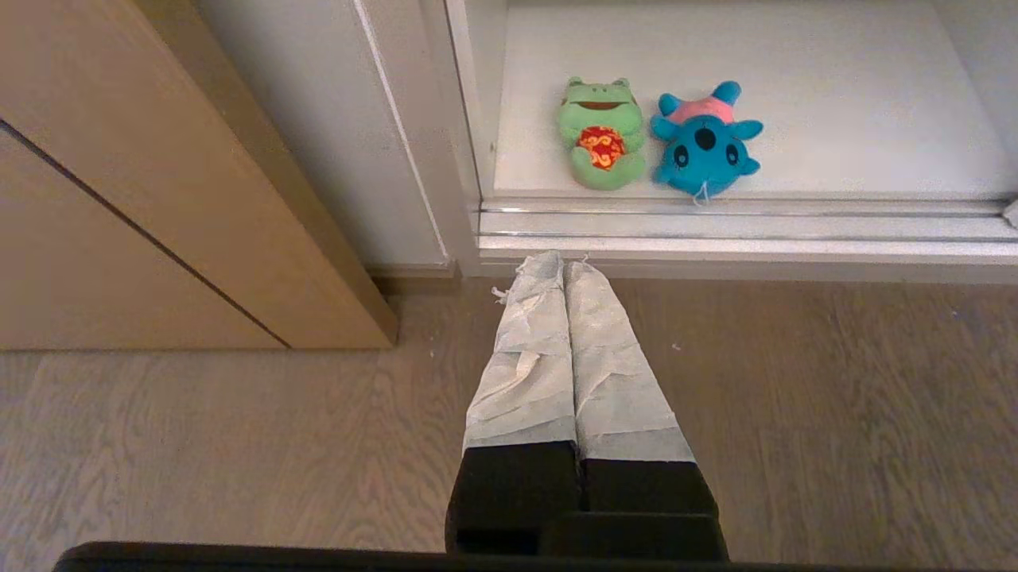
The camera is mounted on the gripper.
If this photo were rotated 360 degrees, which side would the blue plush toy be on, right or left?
right
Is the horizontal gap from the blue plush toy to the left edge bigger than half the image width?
yes
